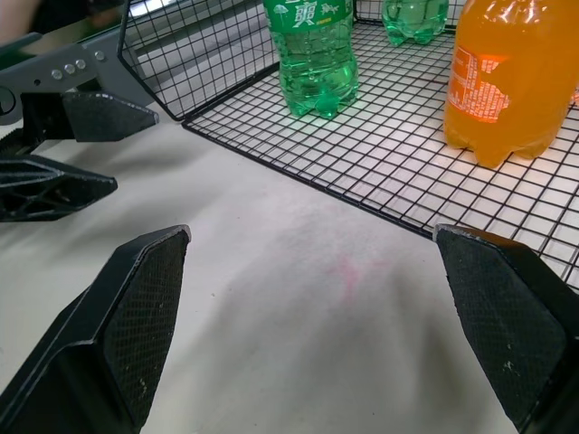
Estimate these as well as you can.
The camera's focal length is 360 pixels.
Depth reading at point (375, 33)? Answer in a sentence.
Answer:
The estimated depth of point (375, 33) from the camera is 0.383 m.
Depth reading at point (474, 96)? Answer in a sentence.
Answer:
The estimated depth of point (474, 96) from the camera is 0.184 m.
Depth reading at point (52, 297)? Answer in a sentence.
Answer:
The estimated depth of point (52, 297) from the camera is 0.195 m.
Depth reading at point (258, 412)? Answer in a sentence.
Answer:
The estimated depth of point (258, 412) from the camera is 0.135 m.
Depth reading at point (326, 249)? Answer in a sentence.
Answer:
The estimated depth of point (326, 249) from the camera is 0.187 m.
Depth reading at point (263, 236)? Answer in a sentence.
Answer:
The estimated depth of point (263, 236) from the camera is 0.201 m.
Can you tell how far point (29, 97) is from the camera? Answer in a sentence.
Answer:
The camera sees point (29, 97) at a depth of 0.196 m.
